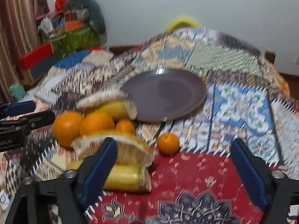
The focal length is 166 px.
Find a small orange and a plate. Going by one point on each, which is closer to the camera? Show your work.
Small orange: at (168, 143), depth ~ 22.9 cm
Plate: at (166, 95), depth ~ 35.6 cm
Comparison: 22.9 < 35.6
Answer: small orange
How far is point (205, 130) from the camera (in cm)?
26.8
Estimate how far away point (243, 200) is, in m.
0.173
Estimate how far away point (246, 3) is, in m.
1.183
